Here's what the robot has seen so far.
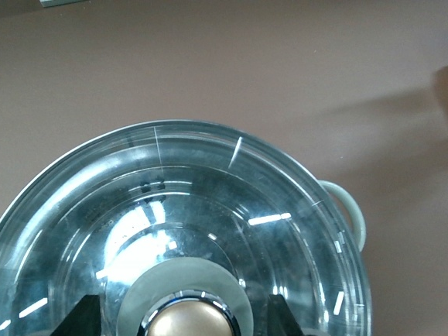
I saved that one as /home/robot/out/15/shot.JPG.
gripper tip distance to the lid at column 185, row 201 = 66 mm
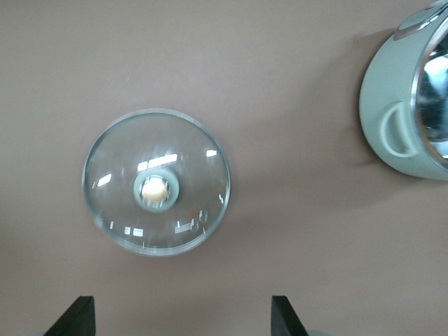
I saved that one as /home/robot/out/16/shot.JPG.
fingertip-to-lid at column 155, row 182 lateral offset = 62 mm left
